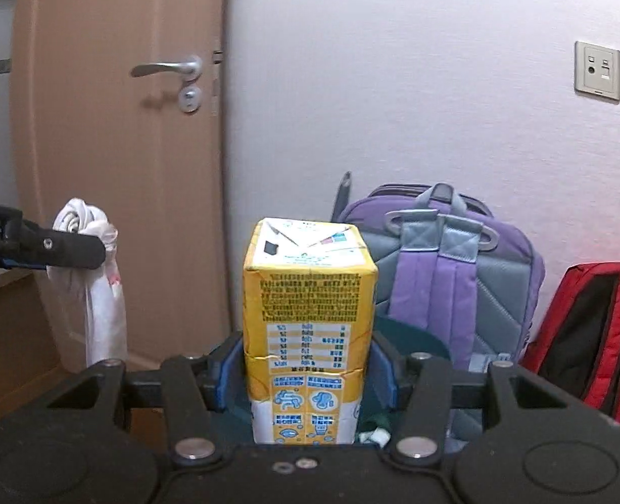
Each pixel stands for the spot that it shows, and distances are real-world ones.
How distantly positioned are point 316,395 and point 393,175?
57.5 cm

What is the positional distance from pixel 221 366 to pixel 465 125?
579mm

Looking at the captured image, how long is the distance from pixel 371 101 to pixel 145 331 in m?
0.810

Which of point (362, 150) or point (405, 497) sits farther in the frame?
point (362, 150)

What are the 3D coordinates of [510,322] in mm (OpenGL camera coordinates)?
(265, -94, -443)

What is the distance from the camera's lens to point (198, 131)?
698 millimetres

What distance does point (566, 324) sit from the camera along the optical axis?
47.4 centimetres

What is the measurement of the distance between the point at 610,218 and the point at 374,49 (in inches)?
19.25

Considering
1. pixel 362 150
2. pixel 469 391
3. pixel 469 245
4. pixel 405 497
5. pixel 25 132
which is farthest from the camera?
pixel 25 132

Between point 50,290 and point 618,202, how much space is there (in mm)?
1496

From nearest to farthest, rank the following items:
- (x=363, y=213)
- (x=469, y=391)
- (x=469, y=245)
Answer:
(x=469, y=391), (x=469, y=245), (x=363, y=213)

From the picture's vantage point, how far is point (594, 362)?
1.468 ft

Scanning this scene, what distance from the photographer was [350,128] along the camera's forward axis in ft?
2.143

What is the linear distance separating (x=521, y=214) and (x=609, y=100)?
0.816 feet

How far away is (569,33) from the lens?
0.404 metres

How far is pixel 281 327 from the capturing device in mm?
106

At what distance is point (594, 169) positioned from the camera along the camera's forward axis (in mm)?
455

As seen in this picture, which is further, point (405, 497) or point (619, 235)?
point (619, 235)

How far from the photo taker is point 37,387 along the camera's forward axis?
3.534 feet

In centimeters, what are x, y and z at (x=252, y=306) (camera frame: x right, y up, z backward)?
(-1.6, -1.5, -10.3)

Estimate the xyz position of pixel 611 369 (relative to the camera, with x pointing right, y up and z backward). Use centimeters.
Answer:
(46.9, -18.2, -42.4)

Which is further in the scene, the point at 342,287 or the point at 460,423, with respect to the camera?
the point at 460,423

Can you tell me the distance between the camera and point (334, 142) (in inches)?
26.71
